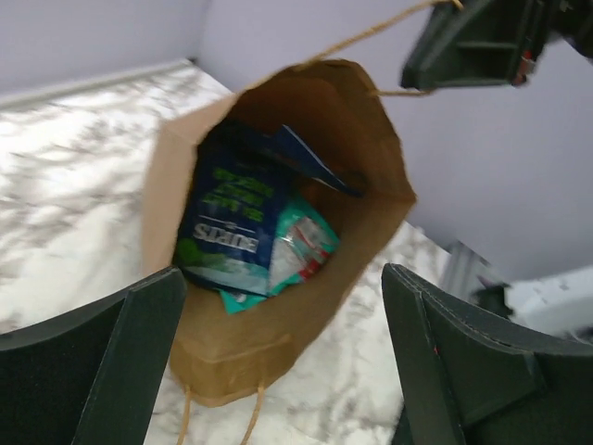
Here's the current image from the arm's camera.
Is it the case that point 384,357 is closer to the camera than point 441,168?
yep
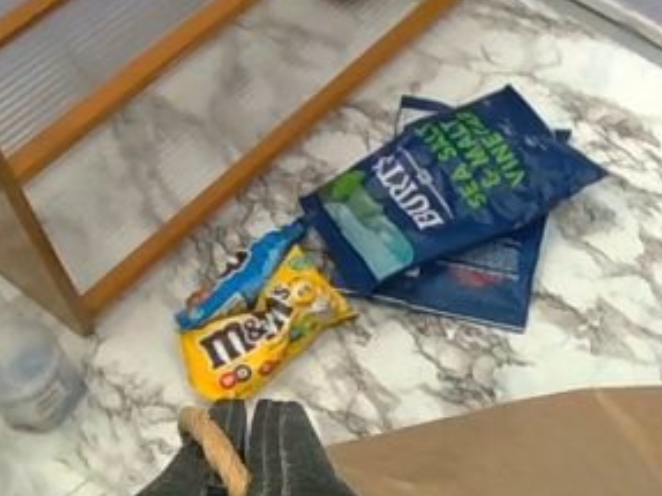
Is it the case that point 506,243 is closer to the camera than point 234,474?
nope
